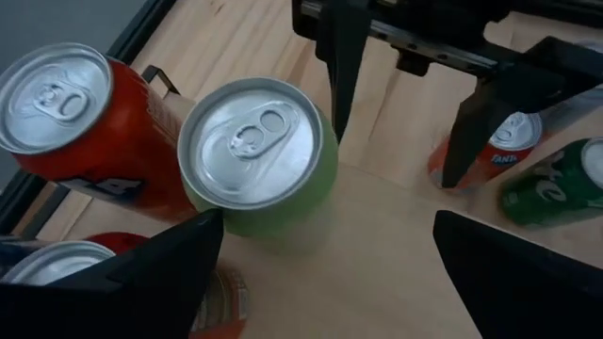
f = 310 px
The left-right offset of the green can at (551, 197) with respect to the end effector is 8.4 in to the right.
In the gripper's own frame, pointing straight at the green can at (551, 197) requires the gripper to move down.
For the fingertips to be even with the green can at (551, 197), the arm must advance 6.0 in.
